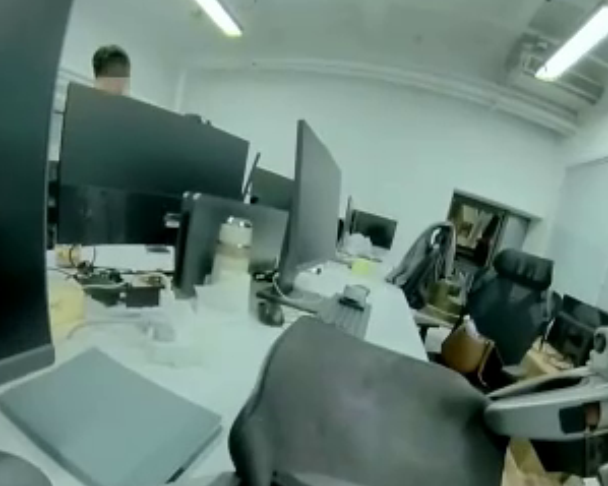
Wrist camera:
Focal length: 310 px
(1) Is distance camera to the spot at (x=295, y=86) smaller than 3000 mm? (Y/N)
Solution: N
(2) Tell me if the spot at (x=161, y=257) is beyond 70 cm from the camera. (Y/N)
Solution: Y
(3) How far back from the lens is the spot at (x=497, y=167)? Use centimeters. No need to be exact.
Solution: Roughly 356 cm.
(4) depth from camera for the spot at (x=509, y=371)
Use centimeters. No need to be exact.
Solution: The spot at (x=509, y=371) sits about 114 cm away.
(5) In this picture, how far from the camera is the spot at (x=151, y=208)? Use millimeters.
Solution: Roughly 770 mm from the viewpoint.
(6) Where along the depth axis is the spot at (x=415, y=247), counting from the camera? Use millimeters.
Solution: About 1696 mm from the camera.
